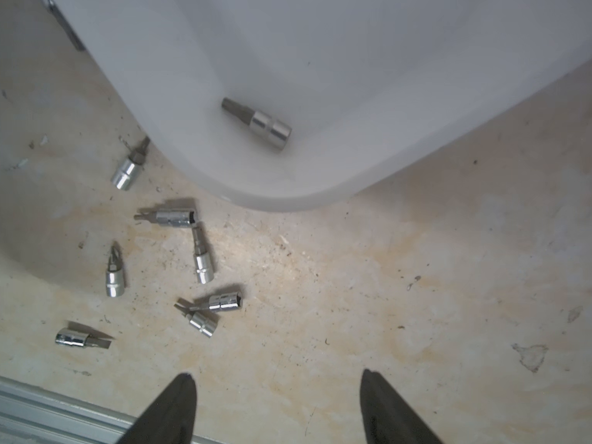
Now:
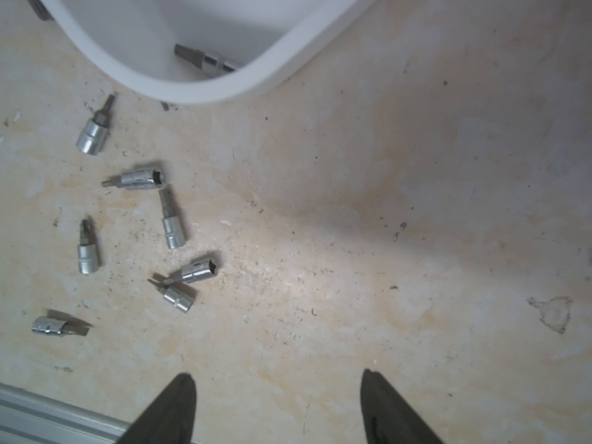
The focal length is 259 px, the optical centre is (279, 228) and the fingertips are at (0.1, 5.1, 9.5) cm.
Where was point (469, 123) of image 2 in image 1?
[489, 200]
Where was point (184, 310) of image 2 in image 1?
[208, 335]
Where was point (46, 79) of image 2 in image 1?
[78, 108]
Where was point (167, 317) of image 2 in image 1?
[188, 336]
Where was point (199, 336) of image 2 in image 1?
[218, 354]
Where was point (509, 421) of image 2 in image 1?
[480, 434]
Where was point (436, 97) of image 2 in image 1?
[465, 175]
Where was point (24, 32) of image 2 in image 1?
[56, 58]
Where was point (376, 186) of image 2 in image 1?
[398, 243]
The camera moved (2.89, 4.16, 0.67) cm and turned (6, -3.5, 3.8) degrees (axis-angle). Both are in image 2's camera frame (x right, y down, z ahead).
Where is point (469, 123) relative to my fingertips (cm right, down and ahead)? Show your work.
Match in image 1: (489, 200)
Lens distortion: small
Corrected for the turn = (489, 200) rotated by (-6, 3.5, -3.8) degrees = (513, 211)
Disparity in y = 211 − 123 = 88 px
Pixels from centre = 211 − 228 = -17 px
Depth = (focal length × move down − pixels from centre × move ahead) ÷ disparity = (259 × 4.16 − (-17) × 0.67) ÷ 88 = (1077.44 − (-11.39)) ÷ 88 = 1088.83 ÷ 88 = 12.4 cm
Right of the camera ≈ 9.1 cm
Down from the camera ≈ -4.7 cm
From the fingertips = (right, down, depth) − fingertips = (9.1, -4.7, 12.4) − (0.1, 5.1, 9.5) = (9.0, -9.8, 2.9) cm
Would closing now pinch that exact spot? no
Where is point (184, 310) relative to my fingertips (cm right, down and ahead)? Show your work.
Match in image 1: (208, 335)
Lens distortion: small
Corrected for the turn = (208, 335) rotated by (-6, 3.5, -3.8) degrees = (230, 371)
Disparity in y = 371 − 310 = 61 px
Pixels from centre = 371 − 228 = 143 px
Depth = (focal length × move down − pixels from centre × move ahead) ÷ disparity = (259 × 4.16 − 143 × 0.67) ÷ 61 = (1077.44 − 95.81) ÷ 61 = 981.63 ÷ 61 = 16.1 cm
Right of the camera ≈ -5.9 cm
Down from the camera ≈ 4.8 cm
From the fingertips = (right, down, depth) − fingertips = (-5.9, 4.8, 16.1) − (0.1, 5.1, 9.5) = (-6.0, -0.3, 6.6) cm
Would closing now pinch that exact spot? no
